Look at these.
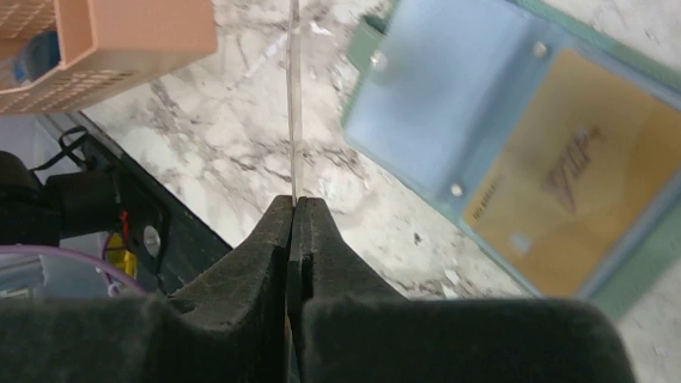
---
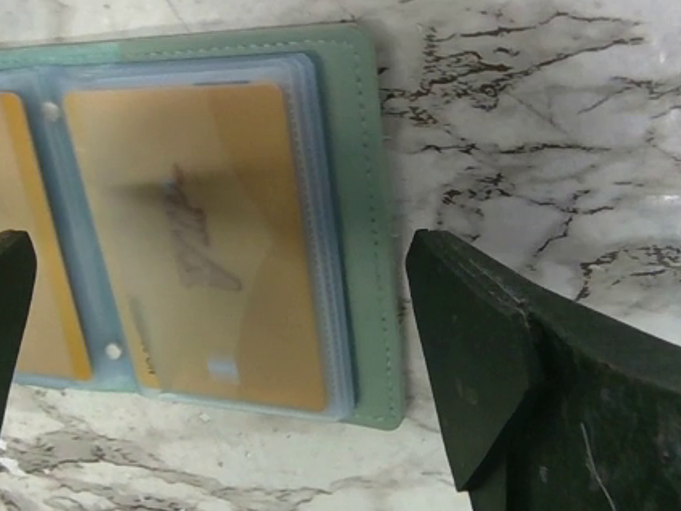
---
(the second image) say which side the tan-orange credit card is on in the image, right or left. left
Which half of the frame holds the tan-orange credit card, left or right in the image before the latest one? right
